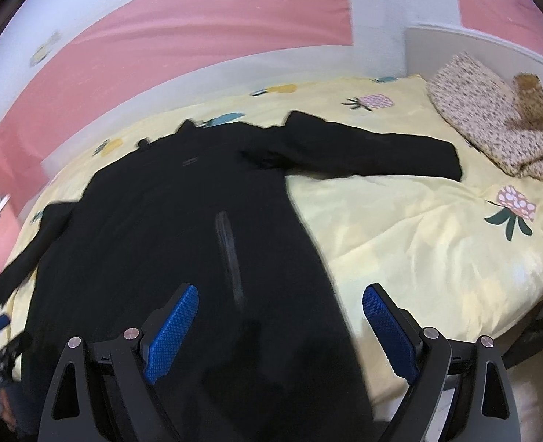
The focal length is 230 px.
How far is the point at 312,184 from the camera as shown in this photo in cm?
36.4

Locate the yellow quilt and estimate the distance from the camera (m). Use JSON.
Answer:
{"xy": [426, 243], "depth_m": 0.230}

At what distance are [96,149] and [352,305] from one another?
118.8 centimetres

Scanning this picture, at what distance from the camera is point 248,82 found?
2.693 ft

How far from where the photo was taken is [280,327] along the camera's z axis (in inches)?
6.83

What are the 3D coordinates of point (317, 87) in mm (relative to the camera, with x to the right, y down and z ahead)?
(183, -540, 789)

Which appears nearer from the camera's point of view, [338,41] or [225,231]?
[225,231]

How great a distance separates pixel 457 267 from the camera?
0.197 m

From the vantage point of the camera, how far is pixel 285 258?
0.232m

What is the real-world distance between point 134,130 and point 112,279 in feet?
2.801

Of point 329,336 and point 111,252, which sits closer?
point 329,336

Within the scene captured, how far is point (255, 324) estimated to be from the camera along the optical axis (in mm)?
179

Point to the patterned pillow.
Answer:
(492,125)

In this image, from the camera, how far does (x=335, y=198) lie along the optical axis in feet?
1.077

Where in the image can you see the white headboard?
[481, 48]

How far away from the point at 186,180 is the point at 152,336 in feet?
1.131

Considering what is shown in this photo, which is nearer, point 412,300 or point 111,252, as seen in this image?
point 412,300

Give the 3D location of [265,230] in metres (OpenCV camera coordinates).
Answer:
(-0.008, 0.011, 0.266)

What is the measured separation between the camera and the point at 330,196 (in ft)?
1.094

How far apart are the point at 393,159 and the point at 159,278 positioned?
0.398m
